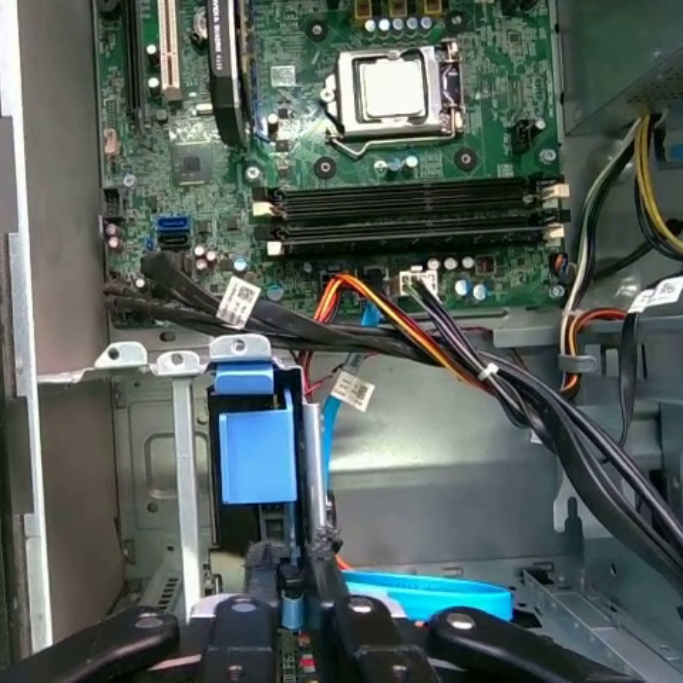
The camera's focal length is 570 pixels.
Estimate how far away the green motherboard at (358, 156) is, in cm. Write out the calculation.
Real size ≈ 24.2 cm
Edges: (103, 156), (558, 156)
Size in the image = 558 - 103 = 455 px
Depth = focal length × real size / size in the image = 570 × 24.2 / 455 = 30.3 cm
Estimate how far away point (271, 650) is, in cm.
9.2
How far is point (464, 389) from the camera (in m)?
0.315
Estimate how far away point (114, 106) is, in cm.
30.2
